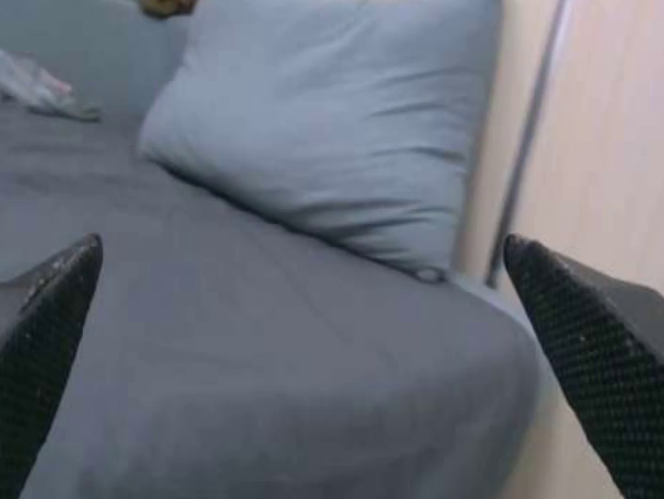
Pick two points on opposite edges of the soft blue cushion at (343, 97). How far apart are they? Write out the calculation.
Real span ≈ 61.6 cm
Endpoints: (183, 60), (478, 128)
Apparent span = √((478 − 183)² + (128 − 60)²) = 303 px
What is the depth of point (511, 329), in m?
0.67
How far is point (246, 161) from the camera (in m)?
0.84
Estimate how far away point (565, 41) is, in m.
0.75
